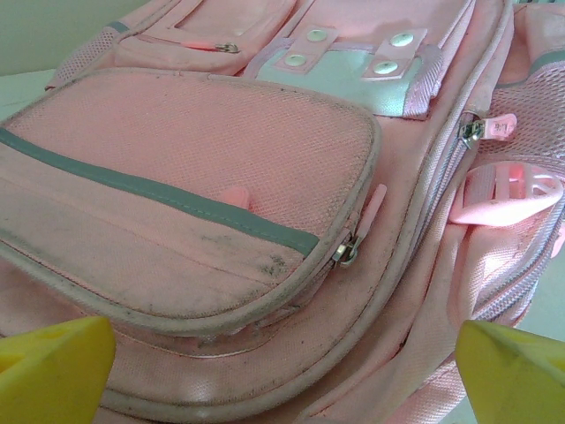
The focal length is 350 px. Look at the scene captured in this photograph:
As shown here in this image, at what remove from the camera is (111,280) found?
0.390ft

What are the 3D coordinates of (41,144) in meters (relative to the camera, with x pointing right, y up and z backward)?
(-0.133, 0.037, -0.190)

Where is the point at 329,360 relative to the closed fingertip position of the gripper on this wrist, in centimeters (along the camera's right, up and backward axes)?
(1.5, -1.5, -2.0)

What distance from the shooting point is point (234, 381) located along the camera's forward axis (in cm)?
11.0

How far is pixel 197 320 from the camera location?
0.357 ft

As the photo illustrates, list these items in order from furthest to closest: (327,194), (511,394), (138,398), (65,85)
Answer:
(65,85), (327,194), (138,398), (511,394)

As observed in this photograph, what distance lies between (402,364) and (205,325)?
0.065 meters

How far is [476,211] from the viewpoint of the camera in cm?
13.7

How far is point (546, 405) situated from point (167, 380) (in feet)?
0.323

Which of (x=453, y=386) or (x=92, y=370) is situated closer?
(x=92, y=370)

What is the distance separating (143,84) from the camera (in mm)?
218

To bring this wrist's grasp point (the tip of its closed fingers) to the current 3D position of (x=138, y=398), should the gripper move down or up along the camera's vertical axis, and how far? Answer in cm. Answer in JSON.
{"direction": "down", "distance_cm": 2.4}

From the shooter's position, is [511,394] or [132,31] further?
[132,31]

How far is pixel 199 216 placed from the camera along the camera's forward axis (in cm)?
13.8

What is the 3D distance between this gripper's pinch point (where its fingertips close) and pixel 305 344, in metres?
0.027

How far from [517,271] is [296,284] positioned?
8.5 centimetres

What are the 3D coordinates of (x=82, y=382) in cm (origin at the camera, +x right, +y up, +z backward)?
(-4.7, -4.0, -8.1)

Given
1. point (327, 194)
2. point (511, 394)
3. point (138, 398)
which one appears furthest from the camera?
point (327, 194)

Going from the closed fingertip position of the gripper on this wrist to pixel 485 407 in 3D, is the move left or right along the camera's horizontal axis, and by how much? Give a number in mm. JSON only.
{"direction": "right", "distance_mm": 48}

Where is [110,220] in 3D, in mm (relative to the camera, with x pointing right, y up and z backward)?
(-71, -3, -143)

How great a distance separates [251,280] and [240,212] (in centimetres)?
3.1

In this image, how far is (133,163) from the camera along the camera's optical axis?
0.171m

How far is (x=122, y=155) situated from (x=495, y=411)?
17.9 cm

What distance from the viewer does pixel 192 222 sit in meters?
0.137

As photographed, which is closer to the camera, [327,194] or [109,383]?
[109,383]

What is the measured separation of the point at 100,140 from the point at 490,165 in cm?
19.3

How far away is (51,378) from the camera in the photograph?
7.1 centimetres
